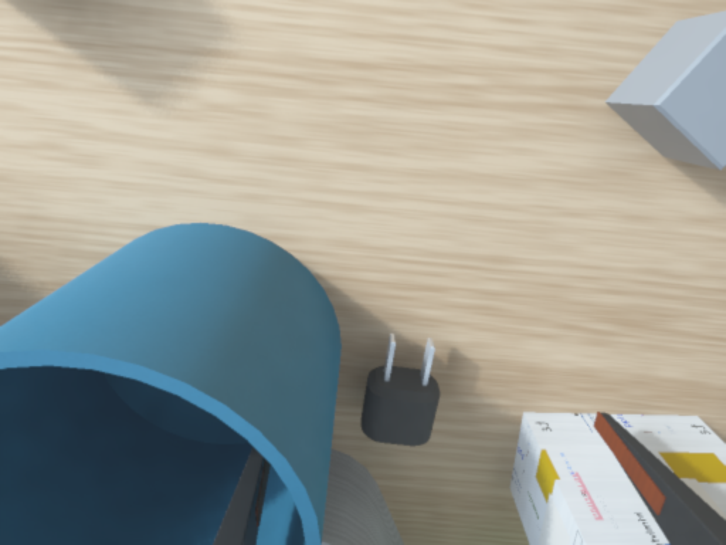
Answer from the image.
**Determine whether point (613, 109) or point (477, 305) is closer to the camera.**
Point (613, 109)

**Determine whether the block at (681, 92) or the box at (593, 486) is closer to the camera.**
The block

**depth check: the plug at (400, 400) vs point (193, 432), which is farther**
Point (193, 432)

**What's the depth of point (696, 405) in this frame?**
6.6 inches

